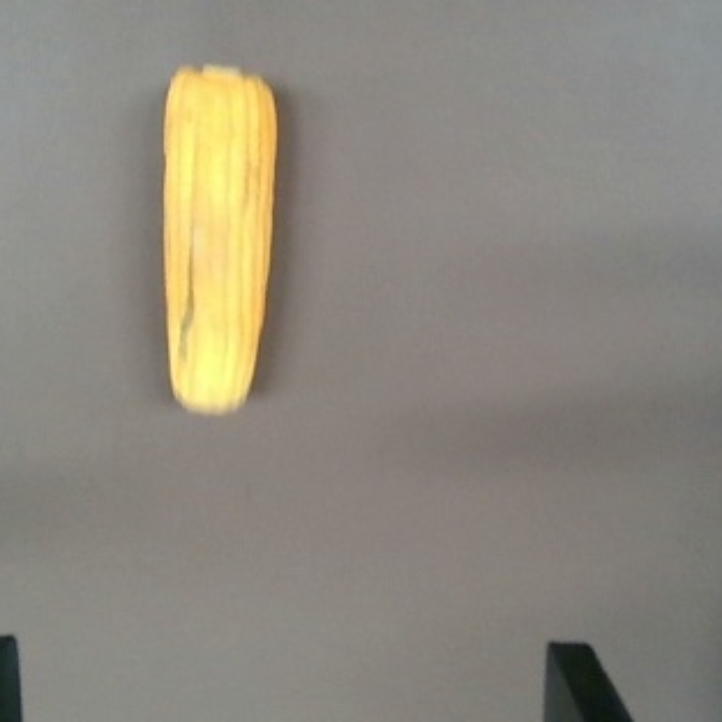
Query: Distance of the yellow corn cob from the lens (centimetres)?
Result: 37.8 cm
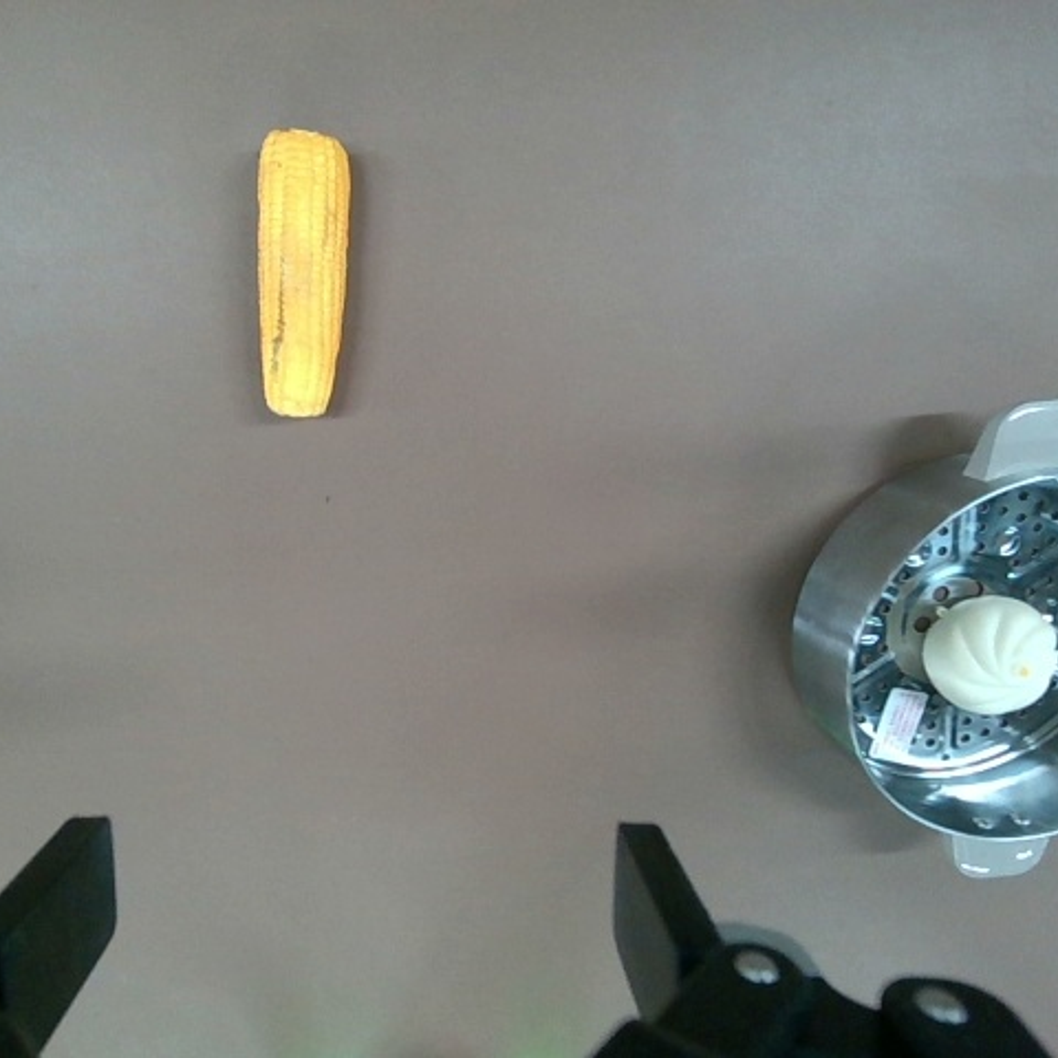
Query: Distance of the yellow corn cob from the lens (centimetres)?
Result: 44.6 cm
